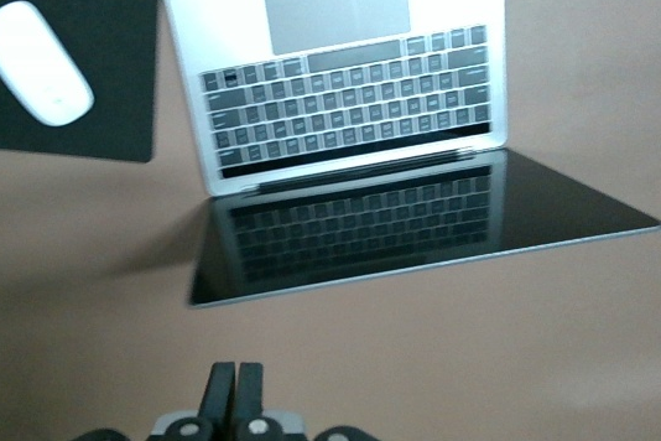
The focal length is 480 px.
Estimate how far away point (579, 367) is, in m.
0.564
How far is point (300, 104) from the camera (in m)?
0.459
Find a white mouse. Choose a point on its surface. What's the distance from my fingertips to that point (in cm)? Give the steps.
Where the fingertips would meet: pixel (238, 391), depth: about 16.4 cm
White mouse: pixel (26, 55), depth: about 42.4 cm
Ahead = object depth - fingertip depth = 42.4 - 16.4 = 26.0 cm
Right of the fingertips: about -20.5 cm
Down from the fingertips: about -20.0 cm
Straight-line distance = sqrt(ahead^2 + right^2 + down^2) = sqrt(26.0^2 + (-20.5)^2 + (-20.0)^2) = 38.7 cm
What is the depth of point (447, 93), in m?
0.461
